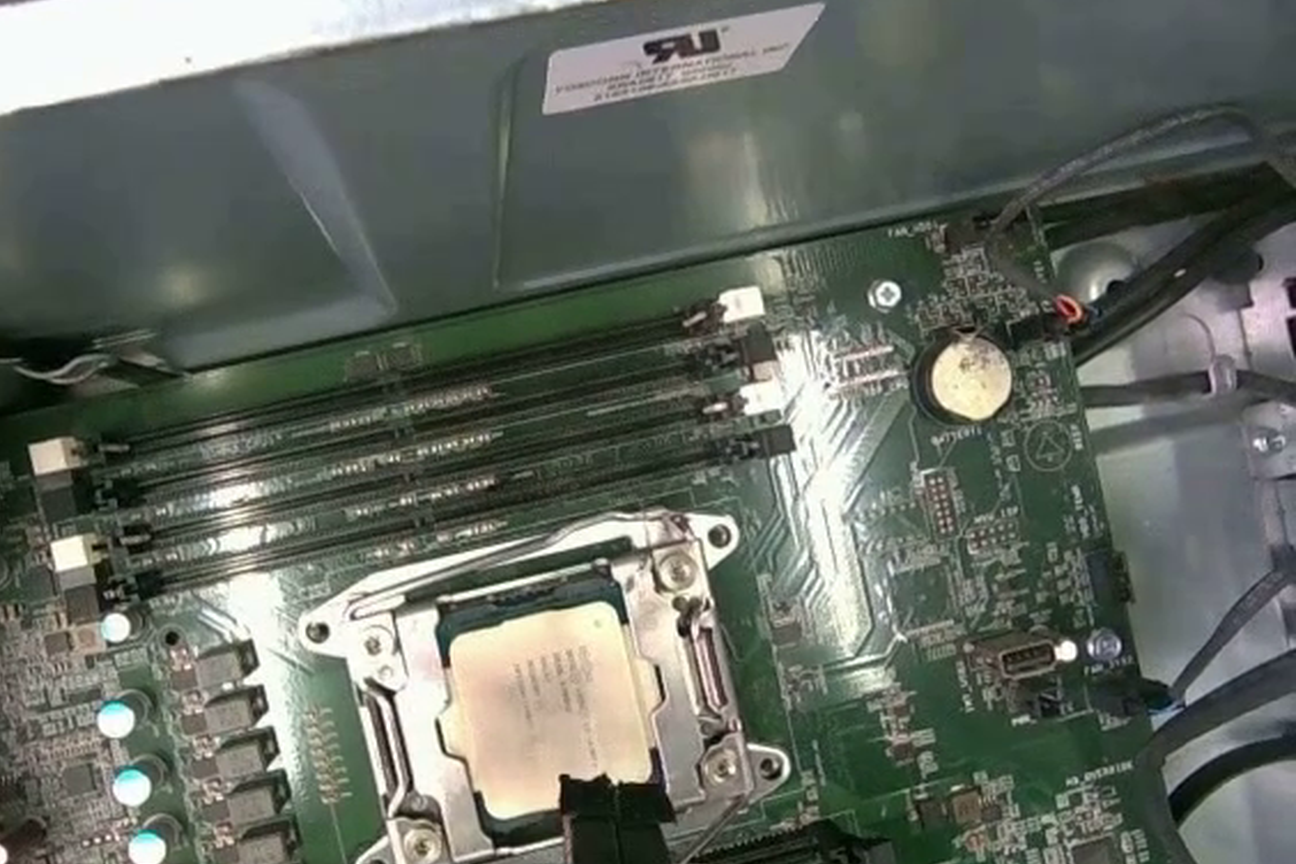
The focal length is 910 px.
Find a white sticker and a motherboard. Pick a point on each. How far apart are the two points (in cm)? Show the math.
White sticker: at (681, 58), depth ~ 10.3 cm
Motherboard: at (205, 658), depth ~ 20.0 cm
Difference across the image ~ 12.7 cm
Depth difference = 20.0 - 10.3 = 9.7 cm
Distance = sqrt(difference across the image**2 + depth difference**2) = sqrt(12.7**2 + 9.7**2) = 16.0 cm
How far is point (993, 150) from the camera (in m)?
0.175
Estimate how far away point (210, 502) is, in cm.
20.5
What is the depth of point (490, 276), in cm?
19.0
